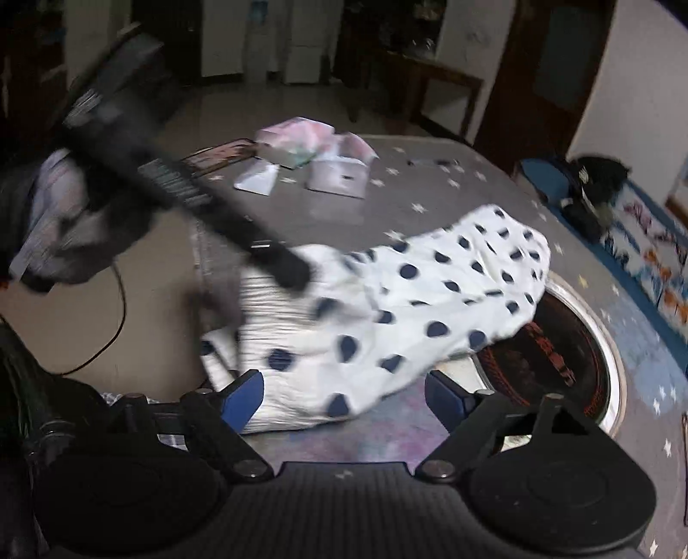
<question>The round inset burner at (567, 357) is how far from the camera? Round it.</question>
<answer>0.33 m</answer>
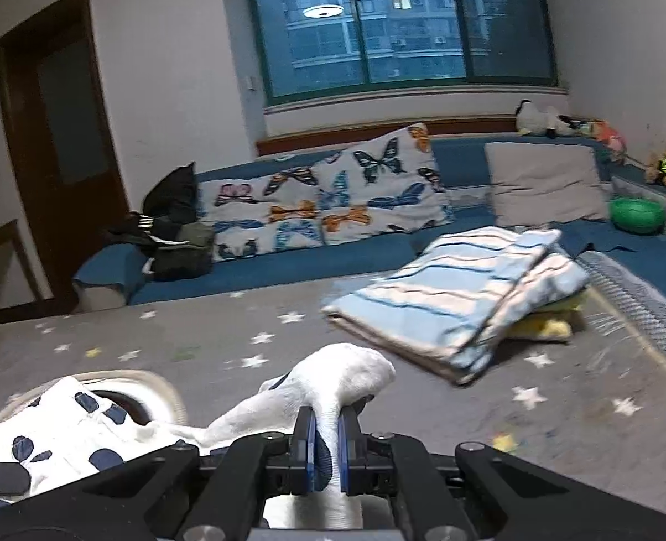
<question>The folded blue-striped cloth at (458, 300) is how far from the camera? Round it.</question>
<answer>0.37 m</answer>
